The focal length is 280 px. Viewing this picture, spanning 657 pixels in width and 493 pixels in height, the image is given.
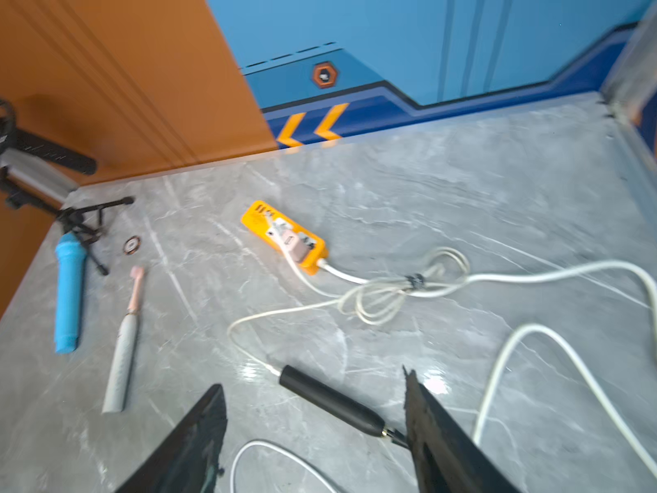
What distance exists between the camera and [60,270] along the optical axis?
51.7 centimetres

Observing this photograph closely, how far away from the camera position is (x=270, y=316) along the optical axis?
1.365ft

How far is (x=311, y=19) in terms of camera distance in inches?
15.38

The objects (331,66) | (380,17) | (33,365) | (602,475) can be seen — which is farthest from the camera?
(33,365)

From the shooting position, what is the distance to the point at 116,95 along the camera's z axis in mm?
489

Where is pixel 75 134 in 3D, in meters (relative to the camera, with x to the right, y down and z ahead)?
(-0.547, -0.225, 0.567)

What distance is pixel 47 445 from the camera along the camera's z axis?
0.412 metres

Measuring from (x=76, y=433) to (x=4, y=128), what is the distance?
465 mm

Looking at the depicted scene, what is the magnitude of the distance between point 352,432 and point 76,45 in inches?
26.31

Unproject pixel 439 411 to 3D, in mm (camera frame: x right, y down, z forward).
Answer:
(32, 45, 83)

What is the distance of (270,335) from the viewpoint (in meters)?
0.403

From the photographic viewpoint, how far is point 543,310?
340 millimetres

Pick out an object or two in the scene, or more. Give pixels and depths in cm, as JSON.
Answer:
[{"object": "power strip", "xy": [253, 222], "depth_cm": 46.2}, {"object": "blue microphone", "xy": [70, 293], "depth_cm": 49.8}, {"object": "black toothbrush", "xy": [332, 401], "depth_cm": 33.2}, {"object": "pale toothbrush", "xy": [123, 354], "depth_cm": 42.5}]

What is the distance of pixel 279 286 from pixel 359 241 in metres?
0.143

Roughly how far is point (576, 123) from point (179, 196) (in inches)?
28.32

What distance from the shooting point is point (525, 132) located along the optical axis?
17.69 inches

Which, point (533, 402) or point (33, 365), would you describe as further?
point (33, 365)
